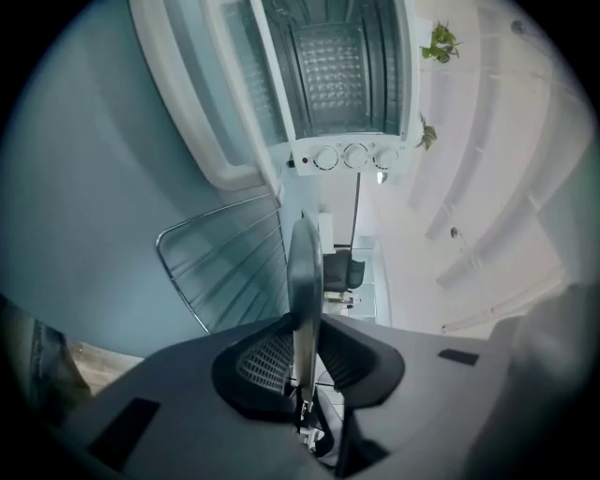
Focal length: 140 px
How far is the point at (417, 304) from me, looking through this camera in mm? Answer: About 2565 millimeters from the camera.
Depth of the point at (208, 308) from the viewer in mm? Answer: The camera is 106 millimeters from the point at (208, 308).
Distance from camera to the point at (217, 239): does it exceed 170 millimeters? Write 1 for yes and 0 for no. Answer: 0
Is the point at (189, 309) nearer to the point the photo was taken from than the point at (394, 227)? Write 1 for yes and 0 for no. Answer: 1
